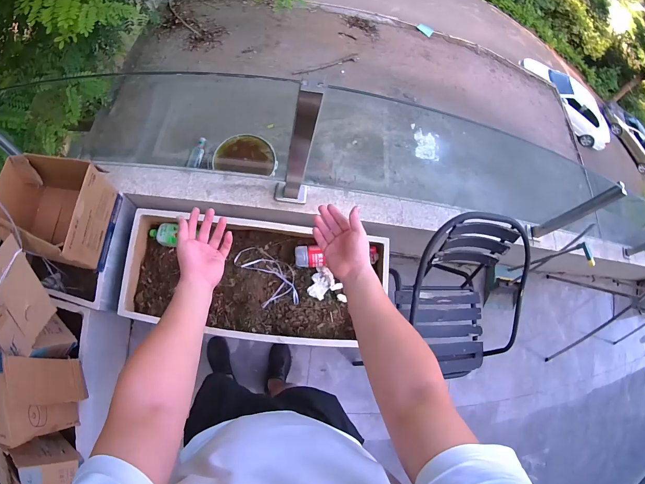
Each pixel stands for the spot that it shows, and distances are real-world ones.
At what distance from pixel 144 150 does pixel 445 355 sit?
173.9cm

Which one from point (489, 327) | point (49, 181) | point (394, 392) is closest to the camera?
point (394, 392)

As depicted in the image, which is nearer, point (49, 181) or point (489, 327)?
point (49, 181)

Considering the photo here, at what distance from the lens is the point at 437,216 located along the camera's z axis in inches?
51.37

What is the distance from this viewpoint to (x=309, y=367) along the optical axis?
1.501m

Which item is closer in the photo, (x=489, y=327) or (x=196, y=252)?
(x=196, y=252)

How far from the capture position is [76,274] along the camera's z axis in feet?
3.238

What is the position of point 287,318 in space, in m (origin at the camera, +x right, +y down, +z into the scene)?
(-0.137, 0.304, 1.233)

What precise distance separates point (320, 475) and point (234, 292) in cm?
101.1

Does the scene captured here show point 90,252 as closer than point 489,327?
Yes

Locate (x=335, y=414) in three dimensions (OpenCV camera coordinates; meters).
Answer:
(0.037, 0.401, 0.666)

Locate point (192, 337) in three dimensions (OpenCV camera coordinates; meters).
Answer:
(-0.193, 0.146, 0.437)

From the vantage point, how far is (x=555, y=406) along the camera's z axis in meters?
1.557

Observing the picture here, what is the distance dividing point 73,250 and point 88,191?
19.3 cm

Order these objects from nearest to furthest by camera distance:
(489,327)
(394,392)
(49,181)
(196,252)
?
(394,392) → (196,252) → (49,181) → (489,327)

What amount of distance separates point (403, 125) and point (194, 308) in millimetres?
1969

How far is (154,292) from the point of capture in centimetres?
114.9

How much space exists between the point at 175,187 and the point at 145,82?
0.990m

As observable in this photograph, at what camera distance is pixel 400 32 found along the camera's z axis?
238.7 cm

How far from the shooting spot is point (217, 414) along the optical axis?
23.35 inches

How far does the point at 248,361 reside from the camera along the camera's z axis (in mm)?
1430

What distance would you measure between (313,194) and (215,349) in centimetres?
83.8

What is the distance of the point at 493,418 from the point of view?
5.130 feet
